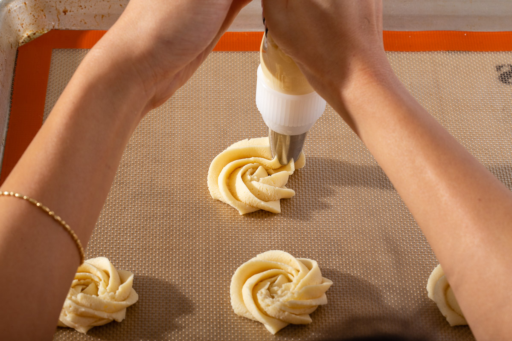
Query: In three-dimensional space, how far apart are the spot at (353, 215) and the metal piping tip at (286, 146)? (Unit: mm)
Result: 73
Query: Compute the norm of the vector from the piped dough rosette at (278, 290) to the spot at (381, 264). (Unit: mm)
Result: 76
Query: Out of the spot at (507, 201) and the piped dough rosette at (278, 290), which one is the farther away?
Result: piped dough rosette at (278, 290)
